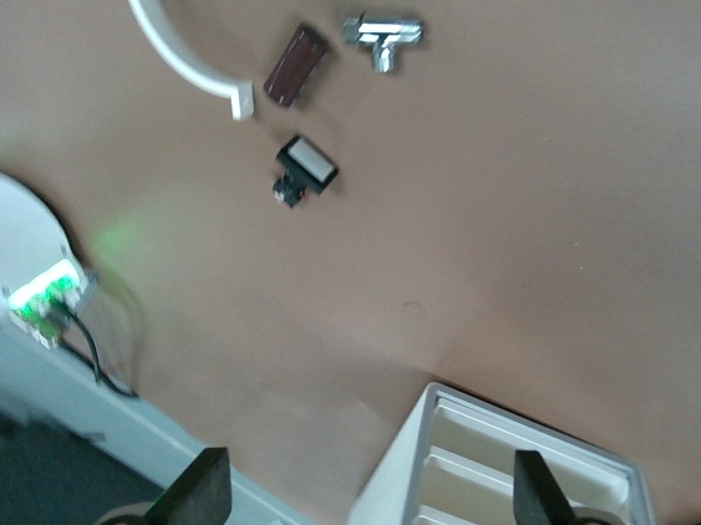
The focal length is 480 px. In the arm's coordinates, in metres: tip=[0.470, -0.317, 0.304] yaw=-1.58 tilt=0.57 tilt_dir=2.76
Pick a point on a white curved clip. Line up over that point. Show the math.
White curved clip: at (156, 26)
Going straight down, the gripper lands at: (470, 160)
Error right in the picture: about -0.262 m
Error up in the picture: about 0.103 m
Picture right, in the arm's axes = (cos(yaw), sin(yaw)) = (cos(-1.58), sin(-1.58)) = (-0.009, -1.000)
Picture up, in the arm's axes = (-sin(yaw), cos(yaw)) = (1.000, -0.009)
Move = error right * picture right + error up * picture up = -0.262 * (-0.009, -1.000) + 0.103 * (1.000, -0.009) = (0.105, 0.261) m
Goal = tip + move = (0.470, -0.317) + (0.105, 0.261) = (0.575, -0.056) m
Distance to move = sqrt(0.105^2 + 0.261^2) = 0.281 m
Already lined up (within 0.02 m)? 0.281 >= 0.02, so no
